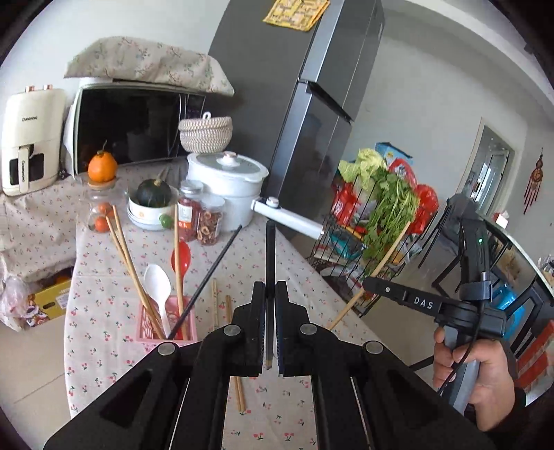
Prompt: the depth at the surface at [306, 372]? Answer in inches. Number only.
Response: 2.3

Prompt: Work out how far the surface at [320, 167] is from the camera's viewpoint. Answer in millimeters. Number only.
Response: 1114

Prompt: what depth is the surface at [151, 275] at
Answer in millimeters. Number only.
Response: 242

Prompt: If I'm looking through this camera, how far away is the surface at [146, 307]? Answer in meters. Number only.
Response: 0.235

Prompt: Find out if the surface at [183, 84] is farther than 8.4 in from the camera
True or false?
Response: true

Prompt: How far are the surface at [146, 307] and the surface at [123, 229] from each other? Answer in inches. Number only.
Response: 13.7

